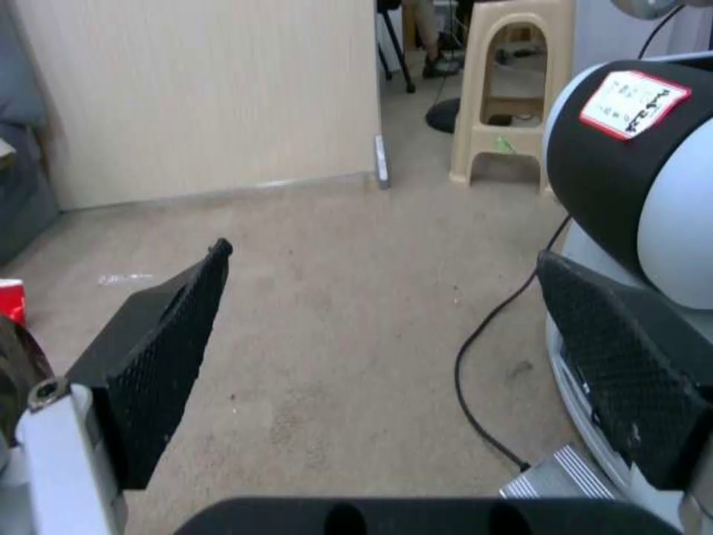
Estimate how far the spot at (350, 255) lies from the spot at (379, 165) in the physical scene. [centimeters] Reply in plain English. The distance from the spot at (379, 165) to the spot at (350, 255) is 40.3 centimeters.
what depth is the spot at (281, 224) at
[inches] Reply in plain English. The spot at (281, 224) sits 44.9 inches from the camera.
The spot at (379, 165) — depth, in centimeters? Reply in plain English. Seen from the camera, the spot at (379, 165) lies at a depth of 127.8 centimeters.
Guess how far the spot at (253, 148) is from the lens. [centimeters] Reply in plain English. From where the picture was taken, the spot at (253, 148) is about 130.2 centimeters away.
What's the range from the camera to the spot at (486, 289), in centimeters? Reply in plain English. The depth of the spot at (486, 289) is 82.7 centimeters.
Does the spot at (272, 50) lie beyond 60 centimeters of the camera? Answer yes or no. Yes
